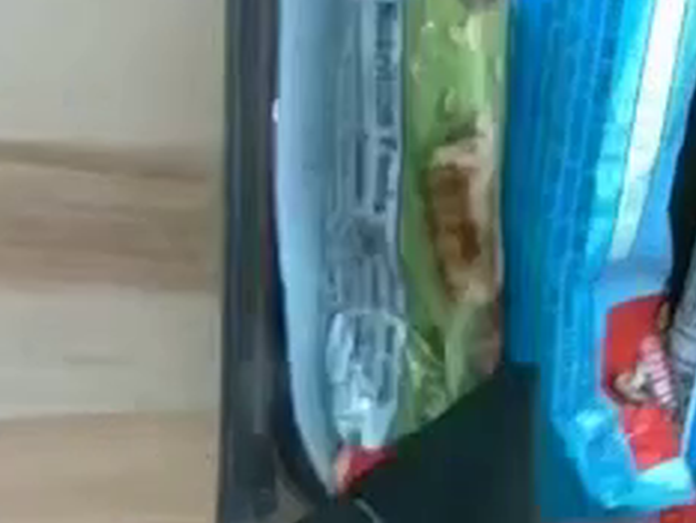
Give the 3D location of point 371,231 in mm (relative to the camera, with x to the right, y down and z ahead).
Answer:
(4, -4, 146)

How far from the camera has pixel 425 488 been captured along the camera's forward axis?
76 millimetres

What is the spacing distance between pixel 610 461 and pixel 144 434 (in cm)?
7.8

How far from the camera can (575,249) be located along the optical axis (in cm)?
14.3

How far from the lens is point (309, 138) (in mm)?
153

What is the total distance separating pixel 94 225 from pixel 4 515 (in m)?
0.050

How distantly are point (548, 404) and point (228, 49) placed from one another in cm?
7.5

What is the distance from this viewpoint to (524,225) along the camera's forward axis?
0.475 feet

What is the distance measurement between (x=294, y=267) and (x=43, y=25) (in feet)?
0.169

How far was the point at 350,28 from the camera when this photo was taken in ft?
0.466

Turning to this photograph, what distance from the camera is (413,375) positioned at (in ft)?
0.485

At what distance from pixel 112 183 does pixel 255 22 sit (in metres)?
0.034

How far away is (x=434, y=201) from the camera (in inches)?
5.52

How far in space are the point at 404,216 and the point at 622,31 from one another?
0.136ft

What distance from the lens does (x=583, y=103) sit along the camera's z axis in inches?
5.43

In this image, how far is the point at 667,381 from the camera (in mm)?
157

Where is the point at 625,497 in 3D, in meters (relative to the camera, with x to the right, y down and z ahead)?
(0.044, 0.038, 0.151)

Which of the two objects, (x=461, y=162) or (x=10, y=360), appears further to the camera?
(x=10, y=360)

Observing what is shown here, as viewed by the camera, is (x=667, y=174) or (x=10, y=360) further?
(x=10, y=360)

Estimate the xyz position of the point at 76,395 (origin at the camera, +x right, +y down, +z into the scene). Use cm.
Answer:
(-4.2, 2.2, 17.3)
